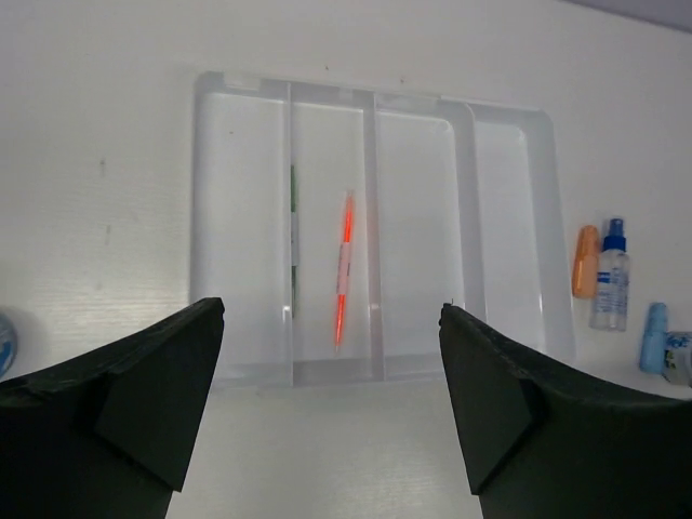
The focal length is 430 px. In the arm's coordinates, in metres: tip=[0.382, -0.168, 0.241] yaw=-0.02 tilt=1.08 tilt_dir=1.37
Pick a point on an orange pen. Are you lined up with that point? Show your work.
Orange pen: pixel (344, 260)
Going straight down, the gripper lands at: (255, 323)
Gap right in the image ≈ 0.078 m
Gap up in the image ≈ 0.060 m
Image right, in the arm's axes = (cos(yaw), sin(yaw)) = (cos(-0.02), sin(-0.02)) = (1.000, -0.020)
Image up, in the arm's axes = (-sin(yaw), cos(yaw)) = (0.020, 1.000)
Move = gap right × image right + gap up × image up = 0.078 × (1.000, -0.020) + 0.060 × (0.020, 1.000) = (0.079, 0.058) m
New position = tip + move = (0.382, -0.168) + (0.079, 0.058) = (0.461, -0.110) m
Length of the move = √(0.079² + 0.058²) = 0.098 m
Lined up (within 0.02 m)? 0.098 ≥ 0.02, so no
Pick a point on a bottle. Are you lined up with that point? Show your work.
Bottle: pixel (612, 276)
Going straight down, the gripper lands at: (255, 323)
Gap right in the image ≈ 0.382 m
Gap up in the image ≈ 0.058 m
Image right, in the arm's axes = (cos(yaw), sin(yaw)) = (cos(-0.02), sin(-0.02)) = (1.000, -0.020)
Image up, in the arm's axes = (-sin(yaw), cos(yaw)) = (0.020, 1.000)
Move = gap right × image right + gap up × image up = 0.382 × (1.000, -0.020) + 0.058 × (0.020, 1.000) = (0.383, 0.050) m
New position = tip + move = (0.382, -0.168) + (0.383, 0.050) = (0.765, -0.118) m
Length of the move = √(0.383² + 0.050²) = 0.386 m
Lined up (within 0.02 m)? 0.386 ≥ 0.02, so no
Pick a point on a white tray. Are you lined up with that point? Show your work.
White tray: pixel (243, 216)
Going straight down, the gripper lands at: (255, 323)
Gap right in the image ≈ -0.015 m
Gap up in the image ≈ 0.093 m
Image right, in the arm's axes = (cos(yaw), sin(yaw)) = (cos(-0.02), sin(-0.02)) = (1.000, -0.020)
Image up, in the arm's axes = (-sin(yaw), cos(yaw)) = (0.020, 1.000)
Move = gap right × image right + gap up × image up = -0.015 × (1.000, -0.020) + 0.093 × (0.020, 1.000) = (-0.013, 0.093) m
New position = tip + move = (0.382, -0.168) + (-0.013, 0.093) = (0.369, -0.075) m
Length of the move = √((-0.013)² + 0.093²) = 0.094 m
Lined up (within 0.02 m)? 0.094 ≥ 0.02, so no
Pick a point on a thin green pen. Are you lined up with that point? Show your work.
Thin green pen: pixel (293, 205)
Going straight down, the gripper lands at: (255, 323)
Gap right in the image ≈ 0.028 m
Gap up in the image ≈ 0.106 m
Image right, in the arm's axes = (cos(yaw), sin(yaw)) = (cos(-0.02), sin(-0.02)) = (1.000, -0.020)
Image up, in the arm's axes = (-sin(yaw), cos(yaw)) = (0.020, 1.000)
Move = gap right × image right + gap up × image up = 0.028 × (1.000, -0.020) + 0.106 × (0.020, 1.000) = (0.030, 0.105) m
New position = tip + move = (0.382, -0.168) + (0.030, 0.105) = (0.412, -0.063) m
Length of the move = √(0.030² + 0.105²) = 0.109 m
Lined up (within 0.02 m)? 0.109 ≥ 0.02, so no
